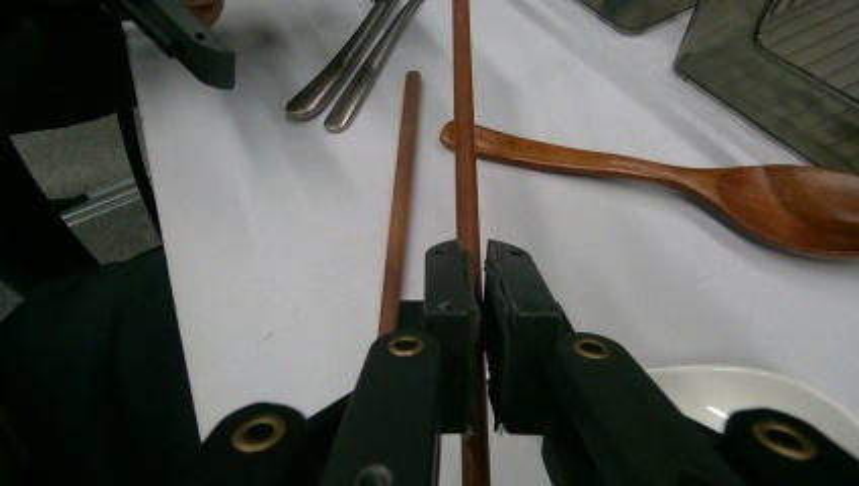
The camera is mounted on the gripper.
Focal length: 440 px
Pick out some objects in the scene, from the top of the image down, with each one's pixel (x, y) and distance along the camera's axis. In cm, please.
gray plastic tray: [791, 67], 17.3 cm
silver metal utensil: [313, 98], 23.7 cm
silver metal utensil: [349, 102], 23.5 cm
wooden spoon: [809, 211], 16.6 cm
white plate: [708, 395], 12.9 cm

